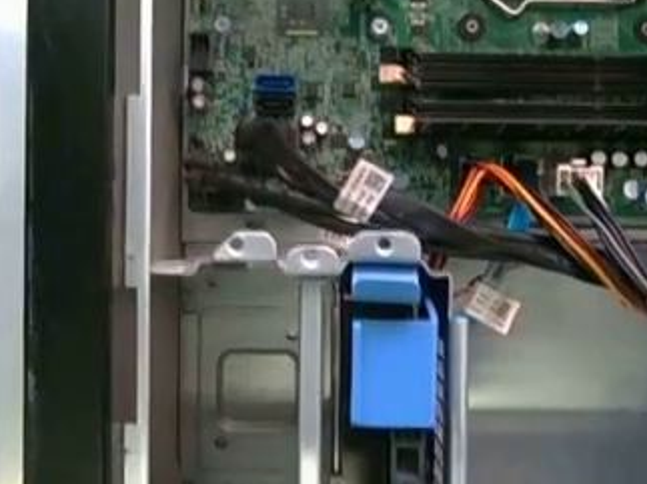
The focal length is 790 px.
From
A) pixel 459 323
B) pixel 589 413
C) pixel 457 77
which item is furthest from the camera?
pixel 589 413

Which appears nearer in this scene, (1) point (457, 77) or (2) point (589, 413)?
(1) point (457, 77)

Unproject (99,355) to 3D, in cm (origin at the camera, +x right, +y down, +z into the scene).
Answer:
(-5.0, 2.5, 17.8)

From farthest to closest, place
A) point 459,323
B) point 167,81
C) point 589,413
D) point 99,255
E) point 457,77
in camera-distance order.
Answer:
point 589,413, point 457,77, point 167,81, point 459,323, point 99,255

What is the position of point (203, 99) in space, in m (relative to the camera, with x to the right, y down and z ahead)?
(-0.049, -0.059, 0.328)

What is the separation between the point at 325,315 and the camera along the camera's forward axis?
20.0 cm

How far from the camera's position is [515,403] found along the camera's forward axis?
0.351 metres

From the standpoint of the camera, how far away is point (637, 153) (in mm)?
325

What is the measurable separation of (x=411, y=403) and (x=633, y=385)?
197 mm

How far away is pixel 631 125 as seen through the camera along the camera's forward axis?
0.995ft

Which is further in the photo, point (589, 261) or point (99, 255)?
point (589, 261)

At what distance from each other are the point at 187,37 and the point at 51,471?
203 mm

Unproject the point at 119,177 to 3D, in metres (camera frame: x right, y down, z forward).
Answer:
(-0.046, -0.015, 0.182)

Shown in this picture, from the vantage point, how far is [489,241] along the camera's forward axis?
10.75 inches

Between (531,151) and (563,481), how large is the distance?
14.8 cm

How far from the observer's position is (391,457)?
0.650 feet

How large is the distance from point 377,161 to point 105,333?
18.0 centimetres

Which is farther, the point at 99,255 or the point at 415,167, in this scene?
the point at 415,167

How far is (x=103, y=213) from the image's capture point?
17.9 centimetres

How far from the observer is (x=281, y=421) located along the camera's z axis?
0.350m

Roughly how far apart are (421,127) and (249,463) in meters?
0.164

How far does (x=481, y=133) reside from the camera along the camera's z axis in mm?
325

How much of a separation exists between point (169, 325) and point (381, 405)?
0.493 feet
